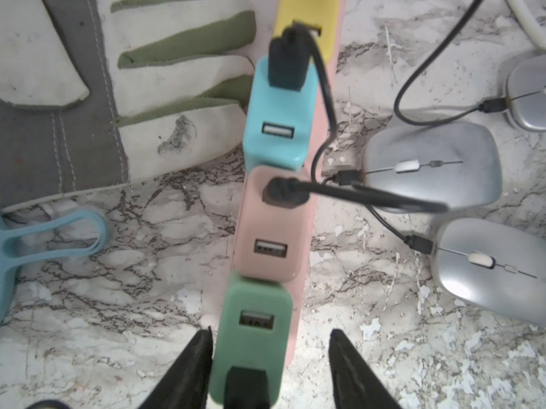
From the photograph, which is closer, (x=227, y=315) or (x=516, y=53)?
(x=227, y=315)

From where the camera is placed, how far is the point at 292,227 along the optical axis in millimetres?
88

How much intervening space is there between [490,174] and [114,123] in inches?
10.12

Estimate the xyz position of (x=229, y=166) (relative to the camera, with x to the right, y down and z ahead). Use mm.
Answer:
(-31, -25, 159)

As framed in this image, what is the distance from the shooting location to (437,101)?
18.8 centimetres

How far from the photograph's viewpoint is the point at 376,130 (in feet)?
0.586

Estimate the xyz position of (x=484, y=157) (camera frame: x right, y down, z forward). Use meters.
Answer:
(0.149, -0.031, 0.167)

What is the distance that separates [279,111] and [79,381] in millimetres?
185

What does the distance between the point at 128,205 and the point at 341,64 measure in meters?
0.181

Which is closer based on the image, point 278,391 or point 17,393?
point 278,391

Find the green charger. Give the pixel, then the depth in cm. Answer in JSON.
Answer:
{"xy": [254, 318], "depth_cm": 8.2}

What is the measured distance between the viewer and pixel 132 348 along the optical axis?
0.458ft

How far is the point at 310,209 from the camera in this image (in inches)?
3.69

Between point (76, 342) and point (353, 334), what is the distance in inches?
7.02

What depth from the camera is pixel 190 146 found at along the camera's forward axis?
14.6cm

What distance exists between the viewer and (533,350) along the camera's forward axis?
7.15 inches

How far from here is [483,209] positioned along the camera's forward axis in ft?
0.611

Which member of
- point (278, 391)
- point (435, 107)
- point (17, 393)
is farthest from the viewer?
point (435, 107)
